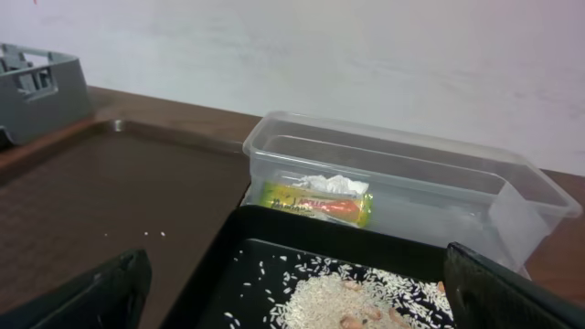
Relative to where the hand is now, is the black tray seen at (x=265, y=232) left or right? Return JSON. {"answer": "left"}
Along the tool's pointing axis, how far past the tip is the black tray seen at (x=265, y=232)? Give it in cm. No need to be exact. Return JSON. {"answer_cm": 19}
